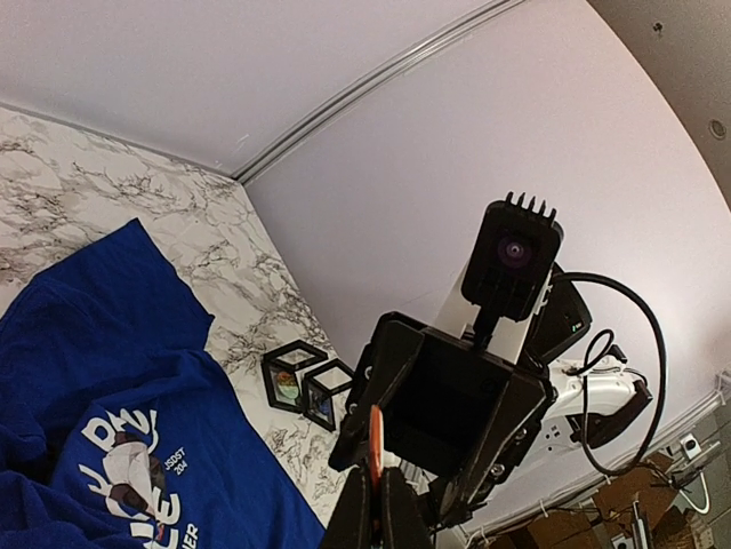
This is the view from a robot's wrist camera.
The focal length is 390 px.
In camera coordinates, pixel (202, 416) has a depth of 366 mm.
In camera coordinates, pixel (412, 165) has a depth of 783 mm.
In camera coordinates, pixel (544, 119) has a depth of 714 mm.
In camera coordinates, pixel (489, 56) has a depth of 735 mm.
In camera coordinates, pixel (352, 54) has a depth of 677 mm.
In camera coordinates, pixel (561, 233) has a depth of 155 mm.
